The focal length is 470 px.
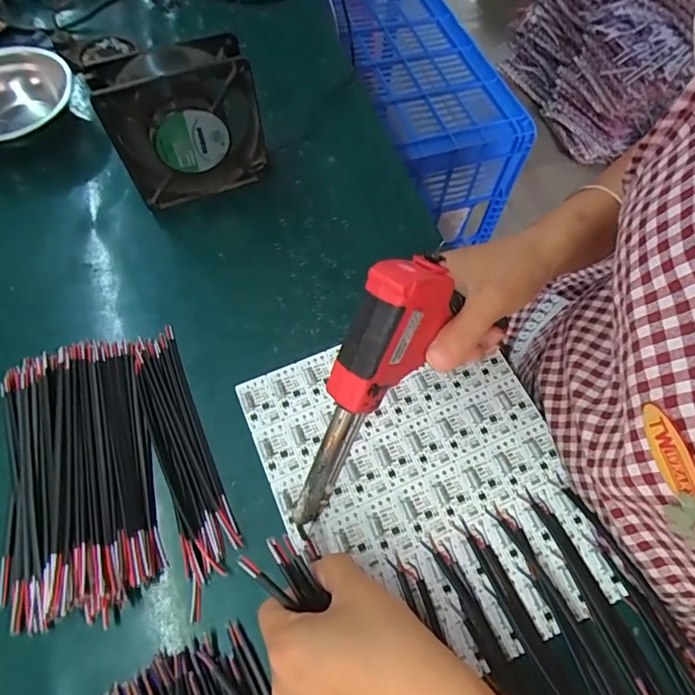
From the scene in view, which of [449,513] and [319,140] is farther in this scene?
[319,140]

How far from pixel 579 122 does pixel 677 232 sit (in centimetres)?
147.1

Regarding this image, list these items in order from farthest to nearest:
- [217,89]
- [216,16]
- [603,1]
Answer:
[603,1], [216,16], [217,89]

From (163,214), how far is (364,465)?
29.2cm

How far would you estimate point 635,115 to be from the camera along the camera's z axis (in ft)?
4.29

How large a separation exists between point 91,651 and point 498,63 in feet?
6.36

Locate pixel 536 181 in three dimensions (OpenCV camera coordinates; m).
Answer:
(0.606, -0.531, 1.503)

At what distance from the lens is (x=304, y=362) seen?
0.37 m

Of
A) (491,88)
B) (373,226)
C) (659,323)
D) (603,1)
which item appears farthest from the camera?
(603,1)

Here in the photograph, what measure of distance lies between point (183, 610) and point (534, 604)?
225 mm

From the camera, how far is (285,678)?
0.23 metres

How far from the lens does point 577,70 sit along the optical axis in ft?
4.64

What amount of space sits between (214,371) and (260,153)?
0.21 meters

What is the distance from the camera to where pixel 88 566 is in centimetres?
28.6

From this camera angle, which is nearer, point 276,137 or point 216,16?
point 276,137

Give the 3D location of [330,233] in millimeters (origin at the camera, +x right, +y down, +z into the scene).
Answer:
(-16, -105, 433)

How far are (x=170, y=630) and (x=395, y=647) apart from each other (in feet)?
0.52

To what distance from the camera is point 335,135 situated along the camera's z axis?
0.48m

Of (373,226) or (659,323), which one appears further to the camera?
(373,226)

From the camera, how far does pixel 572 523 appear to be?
32.1 cm

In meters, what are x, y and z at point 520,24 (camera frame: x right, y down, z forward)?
(0.571, -1.064, 1.544)

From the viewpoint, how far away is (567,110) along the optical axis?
1446 mm

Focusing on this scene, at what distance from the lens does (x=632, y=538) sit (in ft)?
0.84
